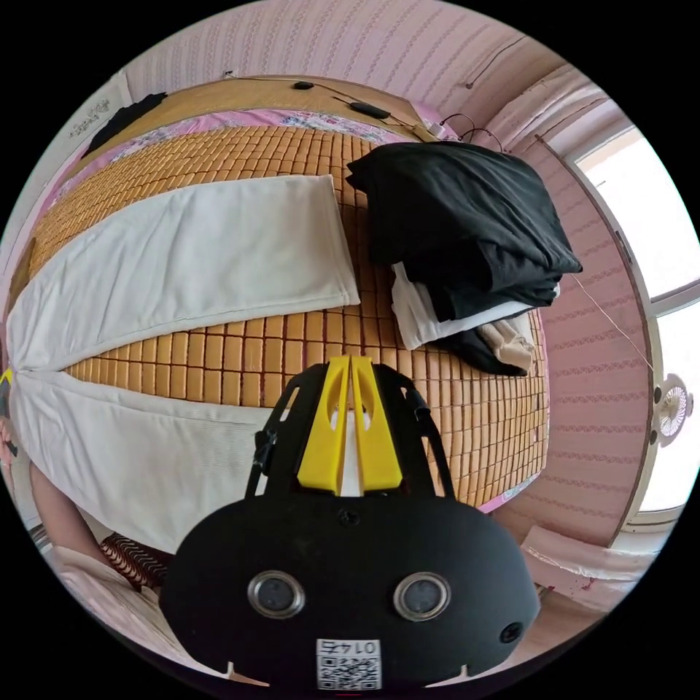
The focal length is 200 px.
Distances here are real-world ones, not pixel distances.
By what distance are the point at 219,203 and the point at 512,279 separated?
14.10 inches

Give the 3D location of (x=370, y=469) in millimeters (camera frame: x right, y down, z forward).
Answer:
(6, 37, 61)

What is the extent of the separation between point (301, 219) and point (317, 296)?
4.57 inches

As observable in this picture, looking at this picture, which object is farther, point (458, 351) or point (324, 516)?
point (458, 351)

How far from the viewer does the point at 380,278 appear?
10.01 inches

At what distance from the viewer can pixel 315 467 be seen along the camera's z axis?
6.1cm

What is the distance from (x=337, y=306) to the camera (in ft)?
0.745

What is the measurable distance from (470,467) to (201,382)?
375 mm

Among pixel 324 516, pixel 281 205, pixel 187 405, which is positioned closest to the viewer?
pixel 324 516

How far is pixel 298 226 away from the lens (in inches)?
8.86

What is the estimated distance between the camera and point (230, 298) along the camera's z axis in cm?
19.3

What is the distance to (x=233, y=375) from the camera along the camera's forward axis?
0.621 ft

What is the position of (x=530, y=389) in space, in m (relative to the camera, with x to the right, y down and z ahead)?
(0.373, 0.070, 0.325)

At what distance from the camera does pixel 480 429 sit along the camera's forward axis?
27.0 centimetres

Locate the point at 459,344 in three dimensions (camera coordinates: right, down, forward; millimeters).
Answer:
(124, -13, 218)

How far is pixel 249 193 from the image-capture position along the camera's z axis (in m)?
0.212

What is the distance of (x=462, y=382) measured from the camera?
0.881ft

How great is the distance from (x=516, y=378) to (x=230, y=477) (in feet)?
1.536

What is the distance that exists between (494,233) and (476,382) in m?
0.215

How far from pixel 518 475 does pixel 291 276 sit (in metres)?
0.523

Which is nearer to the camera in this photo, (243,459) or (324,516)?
(324,516)

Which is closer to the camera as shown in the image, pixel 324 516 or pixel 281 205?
pixel 324 516

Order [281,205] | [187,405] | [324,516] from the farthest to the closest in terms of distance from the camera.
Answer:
[281,205], [187,405], [324,516]
